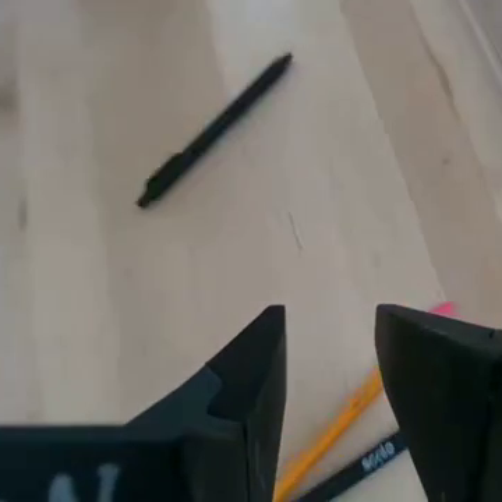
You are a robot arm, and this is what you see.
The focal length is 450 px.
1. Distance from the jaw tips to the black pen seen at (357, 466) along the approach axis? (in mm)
approx. 80 millimeters
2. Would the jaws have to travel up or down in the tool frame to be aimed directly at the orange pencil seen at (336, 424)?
down
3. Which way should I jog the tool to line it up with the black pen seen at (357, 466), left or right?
right
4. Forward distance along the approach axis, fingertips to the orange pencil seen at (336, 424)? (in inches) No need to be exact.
approx. 4 inches
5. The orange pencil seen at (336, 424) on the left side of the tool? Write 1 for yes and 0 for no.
0
